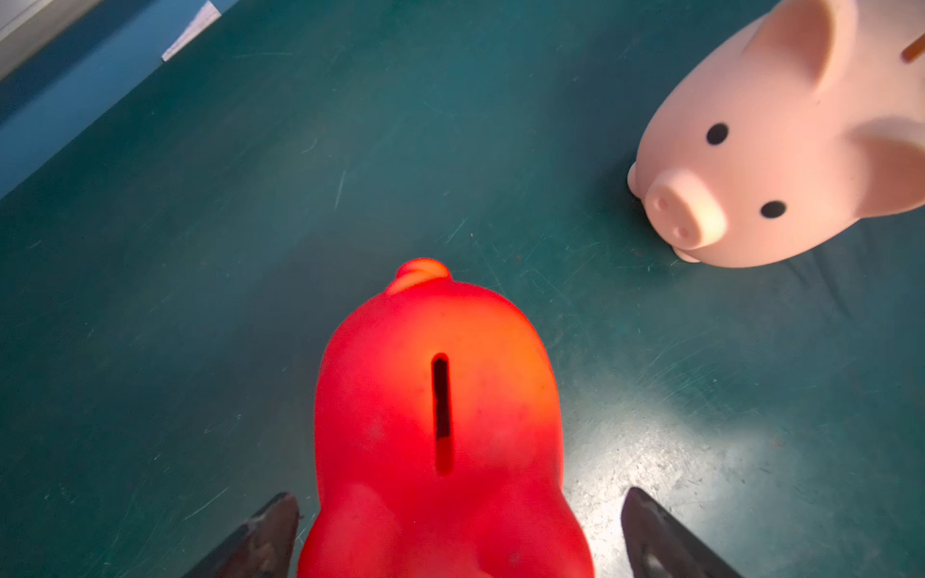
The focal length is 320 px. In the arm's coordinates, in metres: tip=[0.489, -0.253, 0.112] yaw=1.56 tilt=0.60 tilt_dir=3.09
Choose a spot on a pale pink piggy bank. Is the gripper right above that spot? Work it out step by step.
Pale pink piggy bank: pixel (782, 147)
Spot straight below the gripper: (453, 417)
Offset right in the picture ≈ 0.125 m
Offset up in the picture ≈ 0.109 m
Picture right, in the arm's axes = (cos(yaw), sin(yaw)) = (cos(1.56), sin(1.56)) = (0.011, 1.000)
Picture up, in the arm's axes = (-sin(yaw), cos(yaw)) = (-1.000, 0.011)
Move = offset right · picture right + offset up · picture up = 0.125 · (0.011, 1.000) + 0.109 · (-1.000, 0.011) = (-0.108, 0.126) m
Goal = tip + move = (0.489, -0.253) + (-0.108, 0.126) = (0.381, -0.127) m
Distance to move = √((-0.108)² + 0.126²) = 0.166 m
Lined up (within 0.02 m)? 0.166 ≥ 0.02, so no
